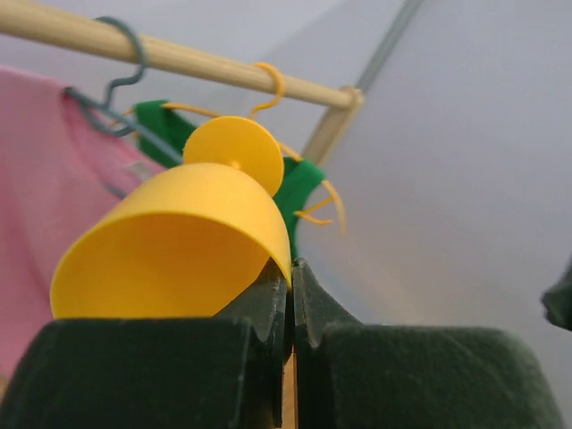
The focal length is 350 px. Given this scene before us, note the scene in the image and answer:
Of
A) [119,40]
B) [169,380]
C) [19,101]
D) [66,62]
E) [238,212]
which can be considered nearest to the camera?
[169,380]

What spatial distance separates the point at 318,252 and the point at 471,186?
0.50m

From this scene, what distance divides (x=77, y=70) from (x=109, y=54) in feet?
0.70

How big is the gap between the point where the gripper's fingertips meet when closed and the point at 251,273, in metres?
0.03

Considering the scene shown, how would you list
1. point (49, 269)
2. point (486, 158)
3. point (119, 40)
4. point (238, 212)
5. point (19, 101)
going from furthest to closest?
point (486, 158) > point (49, 269) > point (19, 101) > point (119, 40) > point (238, 212)

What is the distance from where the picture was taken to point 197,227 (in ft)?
0.54

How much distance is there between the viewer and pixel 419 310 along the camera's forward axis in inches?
37.94

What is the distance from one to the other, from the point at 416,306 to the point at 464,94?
56.2 cm

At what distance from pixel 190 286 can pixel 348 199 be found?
0.92m

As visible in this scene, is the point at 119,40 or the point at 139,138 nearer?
the point at 119,40

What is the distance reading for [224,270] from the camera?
0.17m

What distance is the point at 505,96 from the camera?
76.6 cm

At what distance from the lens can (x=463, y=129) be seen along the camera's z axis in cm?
82.8

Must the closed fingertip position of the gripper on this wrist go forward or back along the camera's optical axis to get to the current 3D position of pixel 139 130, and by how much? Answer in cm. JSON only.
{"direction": "forward", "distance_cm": 20.8}

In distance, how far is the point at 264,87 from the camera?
42.9 cm

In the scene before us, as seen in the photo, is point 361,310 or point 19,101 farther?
point 361,310

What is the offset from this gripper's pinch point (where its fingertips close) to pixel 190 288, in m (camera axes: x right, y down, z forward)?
(-0.047, 0.015, 0.016)

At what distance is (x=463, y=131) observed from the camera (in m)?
0.83

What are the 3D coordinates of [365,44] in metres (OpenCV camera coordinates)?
(0.184, -0.434, 0.867)

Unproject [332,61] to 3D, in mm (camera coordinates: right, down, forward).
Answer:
(96, -373, 828)

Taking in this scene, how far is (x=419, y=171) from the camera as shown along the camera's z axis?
0.91m

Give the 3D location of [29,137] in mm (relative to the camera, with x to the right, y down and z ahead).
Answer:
(-277, -85, 363)

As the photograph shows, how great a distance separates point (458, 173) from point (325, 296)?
86.2 cm

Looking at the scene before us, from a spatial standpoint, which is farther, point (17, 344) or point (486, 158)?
point (486, 158)

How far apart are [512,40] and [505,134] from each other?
0.648ft

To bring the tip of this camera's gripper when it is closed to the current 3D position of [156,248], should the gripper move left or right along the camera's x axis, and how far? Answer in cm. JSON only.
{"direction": "left", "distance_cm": 6.0}

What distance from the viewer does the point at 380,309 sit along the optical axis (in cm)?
104.0
